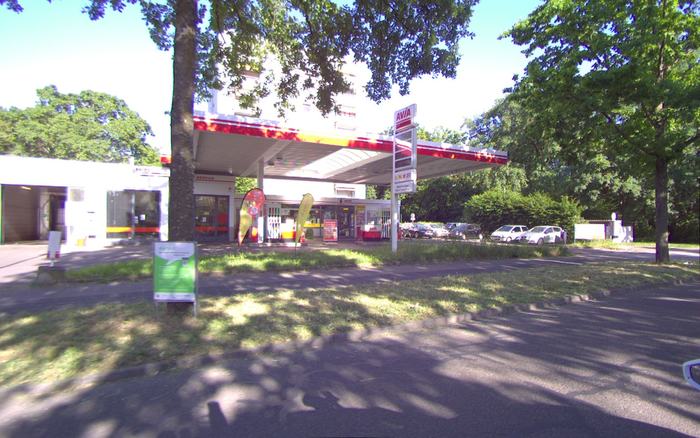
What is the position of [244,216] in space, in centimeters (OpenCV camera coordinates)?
(-395, -16, 1317)

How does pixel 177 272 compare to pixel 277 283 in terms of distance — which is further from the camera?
pixel 277 283

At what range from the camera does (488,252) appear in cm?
1690

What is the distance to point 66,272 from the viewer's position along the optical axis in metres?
9.25

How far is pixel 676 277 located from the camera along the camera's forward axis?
11.7m

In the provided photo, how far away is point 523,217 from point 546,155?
2499 centimetres

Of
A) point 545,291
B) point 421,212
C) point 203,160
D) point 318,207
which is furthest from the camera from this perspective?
point 421,212

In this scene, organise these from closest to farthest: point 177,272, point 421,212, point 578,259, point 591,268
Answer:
point 177,272 < point 591,268 < point 578,259 < point 421,212

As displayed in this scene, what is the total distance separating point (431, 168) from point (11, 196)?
2607cm

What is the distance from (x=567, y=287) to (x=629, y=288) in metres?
2.21

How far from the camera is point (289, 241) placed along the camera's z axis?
2076 centimetres

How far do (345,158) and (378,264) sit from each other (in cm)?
1242

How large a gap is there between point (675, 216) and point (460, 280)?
1783 inches

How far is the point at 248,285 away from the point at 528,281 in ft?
24.5

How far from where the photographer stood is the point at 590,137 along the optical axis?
16743 mm

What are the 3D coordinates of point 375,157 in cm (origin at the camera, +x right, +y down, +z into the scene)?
(128, -353, 2042)

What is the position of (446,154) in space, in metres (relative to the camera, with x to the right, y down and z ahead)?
(4.87, -3.36, 18.64)

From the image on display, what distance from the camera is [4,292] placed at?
7787mm

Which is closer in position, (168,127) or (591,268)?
(168,127)

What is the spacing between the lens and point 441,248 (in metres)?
15.8

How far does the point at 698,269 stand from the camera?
13.0 m

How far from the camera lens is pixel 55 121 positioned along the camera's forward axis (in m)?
35.7

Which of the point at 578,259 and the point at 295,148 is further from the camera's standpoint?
the point at 295,148
